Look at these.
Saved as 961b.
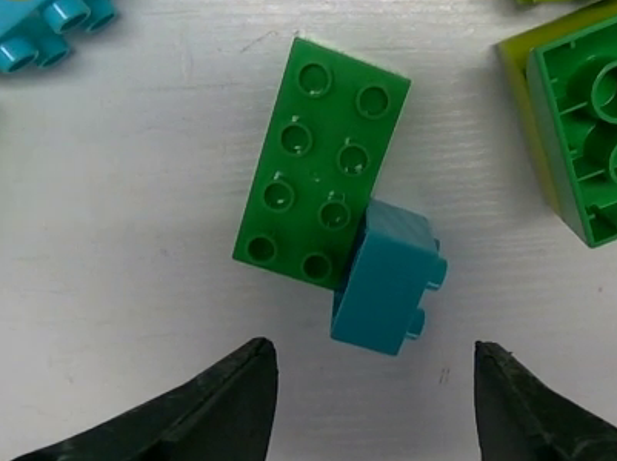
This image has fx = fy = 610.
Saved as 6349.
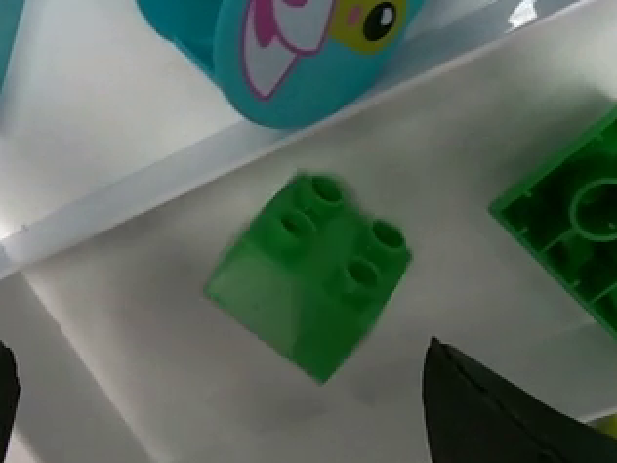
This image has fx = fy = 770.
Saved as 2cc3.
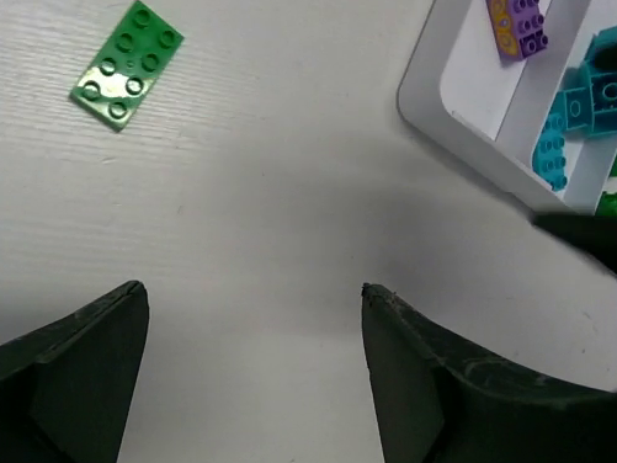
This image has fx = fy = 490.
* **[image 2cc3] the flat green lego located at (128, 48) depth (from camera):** 9.9 in
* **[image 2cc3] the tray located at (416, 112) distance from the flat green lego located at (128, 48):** 7.6 in
